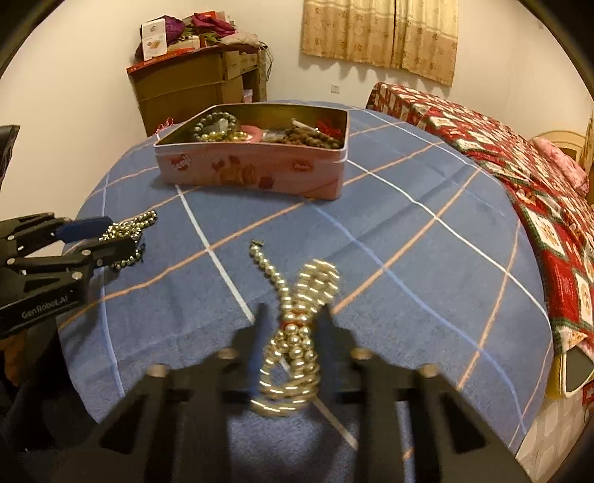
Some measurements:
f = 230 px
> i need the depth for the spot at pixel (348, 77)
165.7 cm
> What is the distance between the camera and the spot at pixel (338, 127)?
27.3 cm
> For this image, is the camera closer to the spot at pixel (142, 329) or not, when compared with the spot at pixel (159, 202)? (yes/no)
yes
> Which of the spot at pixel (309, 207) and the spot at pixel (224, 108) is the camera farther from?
the spot at pixel (224, 108)
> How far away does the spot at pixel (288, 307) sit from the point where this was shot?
12.6 cm
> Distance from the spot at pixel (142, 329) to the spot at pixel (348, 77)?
241.1 cm
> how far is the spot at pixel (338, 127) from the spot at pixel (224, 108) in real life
16.9 cm
